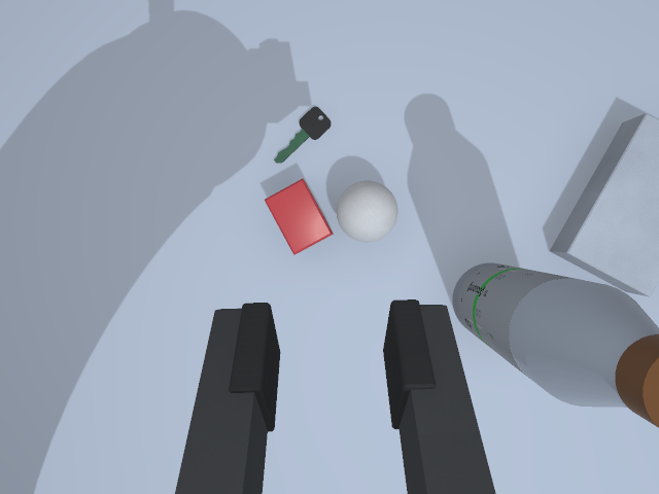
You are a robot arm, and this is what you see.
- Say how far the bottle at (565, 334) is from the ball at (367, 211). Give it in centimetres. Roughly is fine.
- ~13 cm
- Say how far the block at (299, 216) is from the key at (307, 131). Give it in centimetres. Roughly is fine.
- ~7 cm
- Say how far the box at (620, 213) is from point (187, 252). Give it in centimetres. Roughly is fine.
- ~31 cm
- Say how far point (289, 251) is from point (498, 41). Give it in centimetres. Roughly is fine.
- ~22 cm
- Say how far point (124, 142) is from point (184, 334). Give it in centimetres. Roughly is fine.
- ~16 cm
